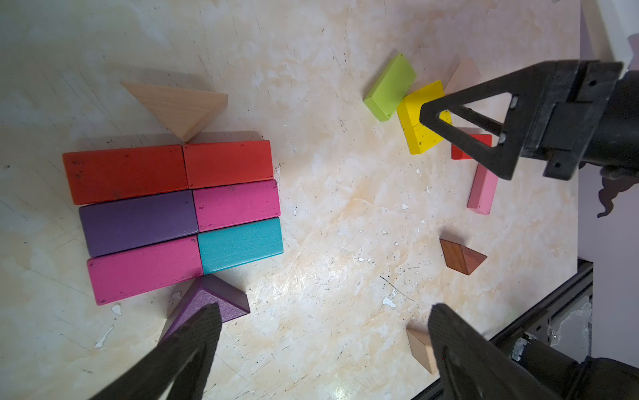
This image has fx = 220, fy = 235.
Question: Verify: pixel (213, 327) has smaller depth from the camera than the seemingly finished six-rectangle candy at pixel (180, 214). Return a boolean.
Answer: True

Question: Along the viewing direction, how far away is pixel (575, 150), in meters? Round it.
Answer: 0.14 meters

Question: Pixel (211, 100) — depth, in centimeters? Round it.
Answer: 14 centimeters

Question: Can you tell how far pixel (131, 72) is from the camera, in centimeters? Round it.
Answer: 15 centimeters

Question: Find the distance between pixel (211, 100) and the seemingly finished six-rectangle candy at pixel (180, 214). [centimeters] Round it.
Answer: 7 centimeters

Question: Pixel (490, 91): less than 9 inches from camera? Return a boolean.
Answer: True

